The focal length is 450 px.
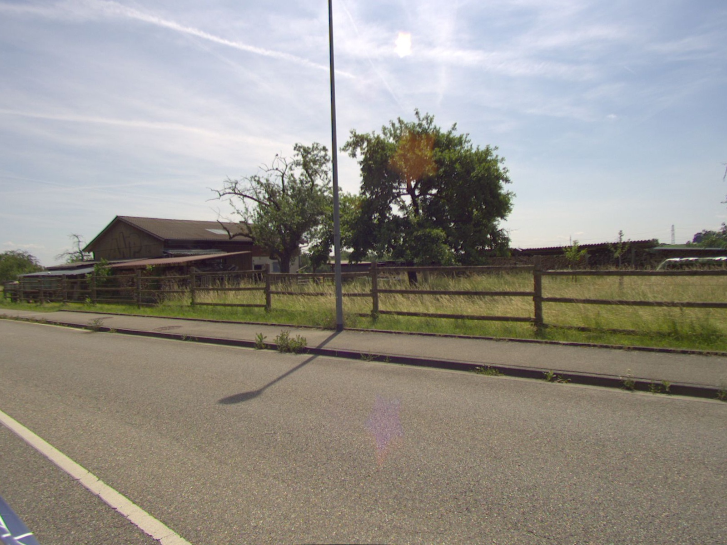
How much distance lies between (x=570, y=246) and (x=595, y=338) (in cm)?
2358

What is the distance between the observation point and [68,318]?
16.9 metres

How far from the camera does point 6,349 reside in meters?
10.3

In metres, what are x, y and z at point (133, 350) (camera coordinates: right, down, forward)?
(-4.99, 1.64, 9.65)

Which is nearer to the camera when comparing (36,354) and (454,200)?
(36,354)

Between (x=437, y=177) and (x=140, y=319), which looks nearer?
(x=140, y=319)

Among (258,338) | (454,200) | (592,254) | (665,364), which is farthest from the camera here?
(592,254)

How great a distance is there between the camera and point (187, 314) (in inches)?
575

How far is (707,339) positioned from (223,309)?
12.2 metres

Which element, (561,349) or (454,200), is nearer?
(561,349)

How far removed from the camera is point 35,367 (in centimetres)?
787

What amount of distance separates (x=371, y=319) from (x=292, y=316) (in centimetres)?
231

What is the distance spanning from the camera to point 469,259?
19.1 metres

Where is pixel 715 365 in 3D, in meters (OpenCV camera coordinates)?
(4.67, 1.20, 6.22)

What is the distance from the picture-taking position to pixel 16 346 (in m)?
10.8

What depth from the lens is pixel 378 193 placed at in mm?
19638

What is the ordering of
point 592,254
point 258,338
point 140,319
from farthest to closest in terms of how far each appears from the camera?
point 592,254, point 140,319, point 258,338

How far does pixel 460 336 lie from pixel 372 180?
1226 centimetres

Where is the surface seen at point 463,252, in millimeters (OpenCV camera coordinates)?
(4225, -831, 19401)

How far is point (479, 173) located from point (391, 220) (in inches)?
198

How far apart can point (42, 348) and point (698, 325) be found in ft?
43.5

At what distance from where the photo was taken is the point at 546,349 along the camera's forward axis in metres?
7.54

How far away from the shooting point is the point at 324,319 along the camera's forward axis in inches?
435
